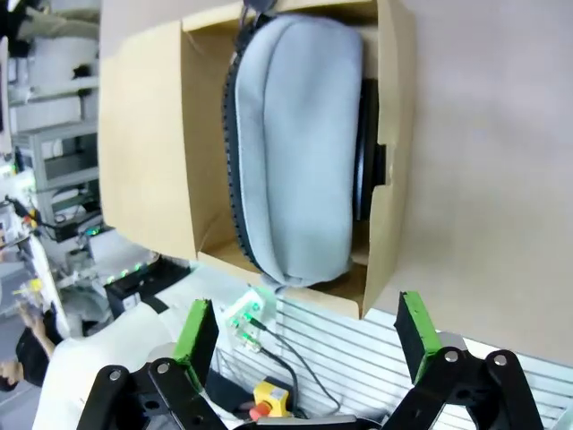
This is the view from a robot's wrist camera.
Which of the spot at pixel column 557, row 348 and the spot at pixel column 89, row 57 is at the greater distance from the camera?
the spot at pixel column 89, row 57

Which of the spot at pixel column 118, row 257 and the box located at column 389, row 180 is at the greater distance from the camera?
the spot at pixel column 118, row 257

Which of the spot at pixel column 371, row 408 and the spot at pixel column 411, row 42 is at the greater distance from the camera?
the spot at pixel column 371, row 408

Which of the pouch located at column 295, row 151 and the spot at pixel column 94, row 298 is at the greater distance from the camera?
the spot at pixel column 94, row 298

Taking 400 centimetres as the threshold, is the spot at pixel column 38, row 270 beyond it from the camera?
no

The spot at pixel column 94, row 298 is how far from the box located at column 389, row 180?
~268.9 centimetres

